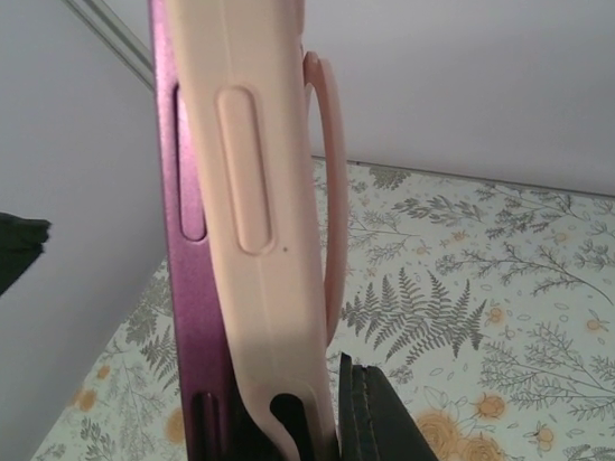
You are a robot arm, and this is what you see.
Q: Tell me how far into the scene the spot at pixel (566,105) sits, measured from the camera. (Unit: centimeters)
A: 37.6 cm
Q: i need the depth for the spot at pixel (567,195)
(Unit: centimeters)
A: 45.9 cm
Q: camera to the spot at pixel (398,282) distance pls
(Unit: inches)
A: 19.7 in
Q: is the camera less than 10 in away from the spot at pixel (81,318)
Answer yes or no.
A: no
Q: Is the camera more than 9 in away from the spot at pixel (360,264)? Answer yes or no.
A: yes
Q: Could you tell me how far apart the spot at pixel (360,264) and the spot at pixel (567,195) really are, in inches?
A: 8.7 in
